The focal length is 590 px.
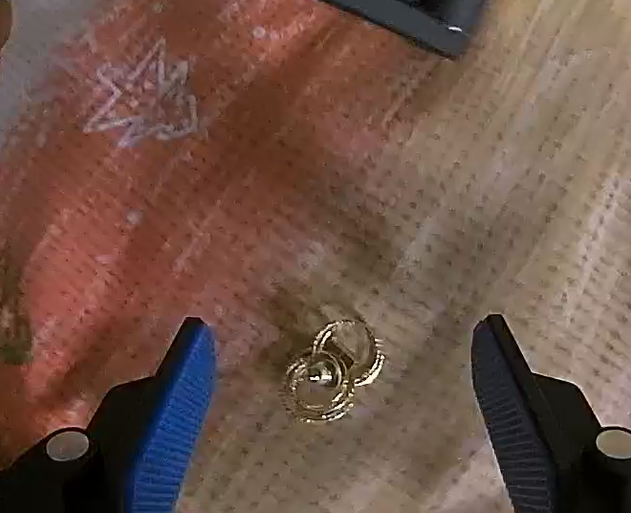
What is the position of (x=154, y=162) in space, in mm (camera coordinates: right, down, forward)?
(-48, -27, 168)

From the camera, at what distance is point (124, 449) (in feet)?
0.274

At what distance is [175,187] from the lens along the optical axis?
0.165 m

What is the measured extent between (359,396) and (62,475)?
0.259 feet

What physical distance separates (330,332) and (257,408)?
26 mm

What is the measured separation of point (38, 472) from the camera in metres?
0.074

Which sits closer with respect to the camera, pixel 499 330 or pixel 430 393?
pixel 499 330

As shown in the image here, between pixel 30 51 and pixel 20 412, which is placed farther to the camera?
pixel 30 51

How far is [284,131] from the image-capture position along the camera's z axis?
0.163m

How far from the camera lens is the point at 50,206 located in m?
0.169

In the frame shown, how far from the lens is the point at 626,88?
0.476 ft

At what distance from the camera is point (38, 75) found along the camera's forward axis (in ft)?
0.602

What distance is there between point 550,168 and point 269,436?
9.9 centimetres

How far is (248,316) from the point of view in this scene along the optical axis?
0.493 ft

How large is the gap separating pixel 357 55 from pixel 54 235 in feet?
0.349

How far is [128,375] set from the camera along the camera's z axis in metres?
0.151

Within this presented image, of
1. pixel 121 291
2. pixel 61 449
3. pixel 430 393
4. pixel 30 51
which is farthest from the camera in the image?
pixel 30 51

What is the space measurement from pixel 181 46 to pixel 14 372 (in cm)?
11.4

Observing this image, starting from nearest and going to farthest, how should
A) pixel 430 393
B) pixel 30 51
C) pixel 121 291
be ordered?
pixel 430 393, pixel 121 291, pixel 30 51

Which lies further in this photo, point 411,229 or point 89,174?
point 89,174

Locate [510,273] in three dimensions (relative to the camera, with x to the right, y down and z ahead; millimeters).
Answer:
(48, 5, 140)

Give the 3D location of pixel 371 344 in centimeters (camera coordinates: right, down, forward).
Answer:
(1.3, 2.1, 14.2)
